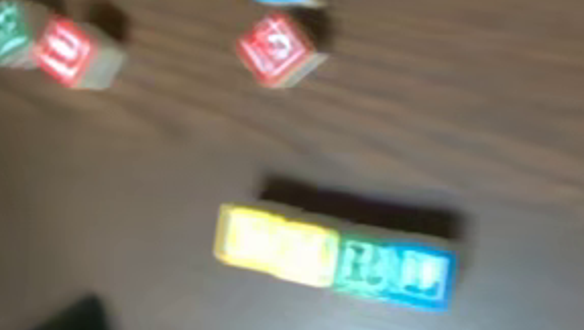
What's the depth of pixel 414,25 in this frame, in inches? roughly 14.0 in
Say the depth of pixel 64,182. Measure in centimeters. roughly 44.4 cm
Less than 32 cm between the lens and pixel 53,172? nope
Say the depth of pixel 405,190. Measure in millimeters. roughly 365 mm
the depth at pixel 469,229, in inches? roughly 13.9 in
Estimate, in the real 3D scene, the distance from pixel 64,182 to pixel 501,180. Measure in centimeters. roughly 27.0 cm
